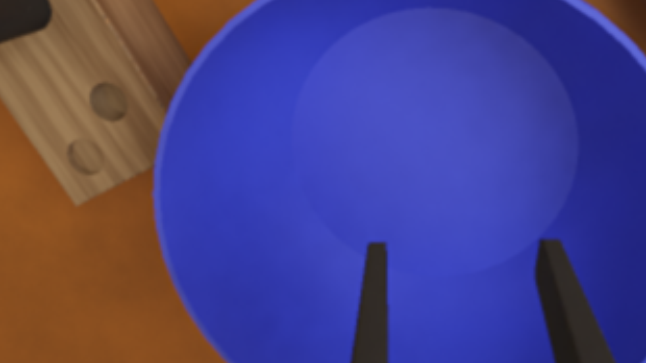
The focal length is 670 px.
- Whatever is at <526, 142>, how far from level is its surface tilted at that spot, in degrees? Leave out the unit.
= 0
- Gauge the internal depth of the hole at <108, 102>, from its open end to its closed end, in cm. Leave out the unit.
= 1
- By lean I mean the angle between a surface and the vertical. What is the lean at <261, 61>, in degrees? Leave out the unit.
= 25
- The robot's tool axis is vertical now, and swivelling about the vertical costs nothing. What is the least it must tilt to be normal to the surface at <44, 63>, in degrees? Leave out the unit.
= 0
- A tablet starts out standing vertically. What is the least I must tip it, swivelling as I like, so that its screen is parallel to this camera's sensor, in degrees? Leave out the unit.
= 63
